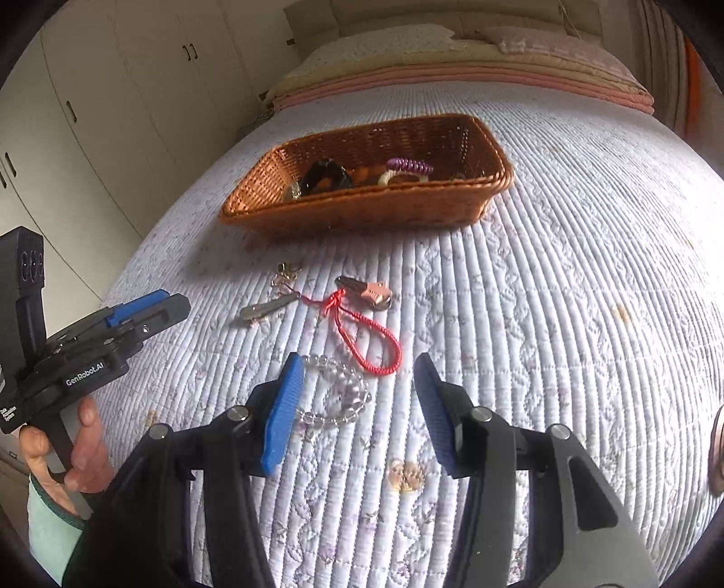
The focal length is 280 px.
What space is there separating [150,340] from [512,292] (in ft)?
1.254

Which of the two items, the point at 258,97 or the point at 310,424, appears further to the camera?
the point at 258,97

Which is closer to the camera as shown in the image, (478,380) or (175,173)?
(478,380)

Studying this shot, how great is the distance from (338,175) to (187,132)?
1.494m

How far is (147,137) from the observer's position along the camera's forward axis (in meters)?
0.905

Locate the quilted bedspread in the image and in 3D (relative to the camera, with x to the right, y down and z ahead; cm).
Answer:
[566, 281], at (17.0, -1.1, 18.5)

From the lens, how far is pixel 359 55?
806 mm

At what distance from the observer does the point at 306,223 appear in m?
0.263

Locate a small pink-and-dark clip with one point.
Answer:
(369, 292)

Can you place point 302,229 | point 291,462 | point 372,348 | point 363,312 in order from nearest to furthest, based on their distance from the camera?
point 291,462 → point 372,348 → point 363,312 → point 302,229

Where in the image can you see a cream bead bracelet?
[392, 171]

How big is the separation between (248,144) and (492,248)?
74.9cm

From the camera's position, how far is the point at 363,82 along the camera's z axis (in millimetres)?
851

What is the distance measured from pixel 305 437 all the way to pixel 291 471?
26 mm

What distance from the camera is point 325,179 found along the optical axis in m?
0.285

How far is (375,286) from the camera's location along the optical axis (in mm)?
221

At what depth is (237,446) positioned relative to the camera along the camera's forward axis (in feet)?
0.203

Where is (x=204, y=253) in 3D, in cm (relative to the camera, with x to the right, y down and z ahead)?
(-21.7, -5.7, 34.1)

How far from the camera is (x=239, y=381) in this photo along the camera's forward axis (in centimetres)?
20.3

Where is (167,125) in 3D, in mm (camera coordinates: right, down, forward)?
(-1017, -889, 996)

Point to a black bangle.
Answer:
(326,179)

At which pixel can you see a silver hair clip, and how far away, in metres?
[267,308], 0.236 metres

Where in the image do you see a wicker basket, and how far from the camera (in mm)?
[362, 213], 238 mm
